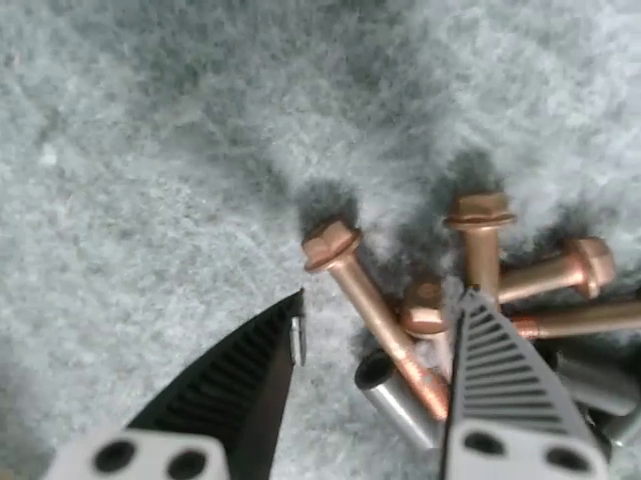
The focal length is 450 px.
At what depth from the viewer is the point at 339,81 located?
0.120 metres

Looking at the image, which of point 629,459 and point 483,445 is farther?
point 629,459

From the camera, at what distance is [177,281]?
0.139 meters

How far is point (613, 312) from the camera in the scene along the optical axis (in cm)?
14.2

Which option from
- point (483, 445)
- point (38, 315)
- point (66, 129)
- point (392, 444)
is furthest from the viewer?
point (392, 444)

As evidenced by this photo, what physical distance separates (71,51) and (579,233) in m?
0.152

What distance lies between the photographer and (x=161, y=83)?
118 millimetres

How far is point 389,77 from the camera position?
12.0cm

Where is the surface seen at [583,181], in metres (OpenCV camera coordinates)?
(0.078, -0.017, 0.134)

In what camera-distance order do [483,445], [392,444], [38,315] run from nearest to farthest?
[483,445] < [38,315] < [392,444]

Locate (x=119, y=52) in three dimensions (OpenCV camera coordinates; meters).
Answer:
(-0.051, -0.047, 0.115)

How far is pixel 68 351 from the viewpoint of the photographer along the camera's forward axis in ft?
0.481

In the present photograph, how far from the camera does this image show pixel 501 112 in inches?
4.94

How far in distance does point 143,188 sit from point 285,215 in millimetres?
41

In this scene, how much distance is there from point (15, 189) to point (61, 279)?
0.095 ft

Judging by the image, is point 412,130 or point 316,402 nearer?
point 412,130

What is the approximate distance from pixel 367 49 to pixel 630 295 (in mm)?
118

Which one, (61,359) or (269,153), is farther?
(61,359)

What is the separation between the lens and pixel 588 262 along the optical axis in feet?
0.443

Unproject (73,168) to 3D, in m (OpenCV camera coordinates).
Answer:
(-0.068, -0.020, 0.125)

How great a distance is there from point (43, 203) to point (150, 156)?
0.112 feet

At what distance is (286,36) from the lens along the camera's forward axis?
0.378ft
